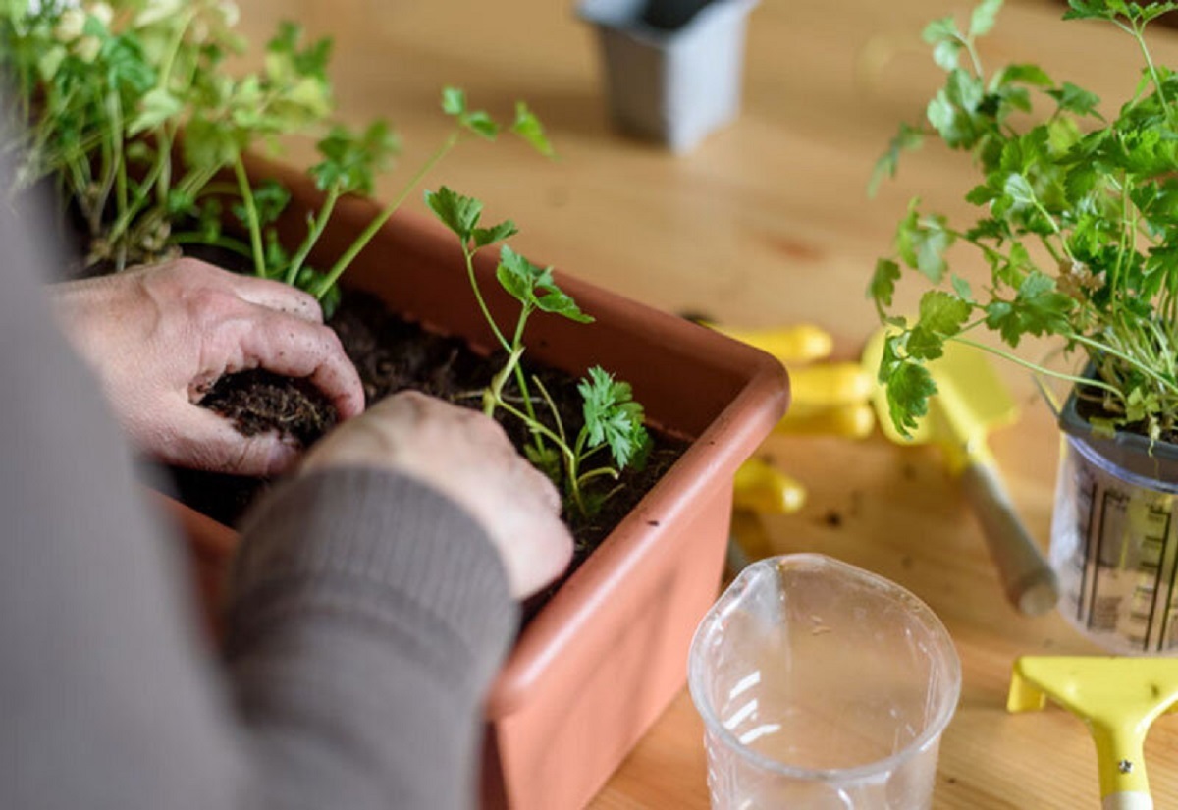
(1) The spot at pixel <41, 444> or the spot at pixel <1089, 492>, farther from camera?
A. the spot at pixel <1089, 492>
B. the spot at pixel <41, 444>
Solution: A
(2) Are the camera and the yellow garden trowel at <976, 464> separated by more than 220 cm?
A. No
B. Yes
Solution: A
(3) Compare the spot at pixel <118, 490> with the spot at pixel <1069, 549>: which one is closer to the camera?
A. the spot at pixel <118, 490>
B. the spot at pixel <1069, 549>
Solution: A
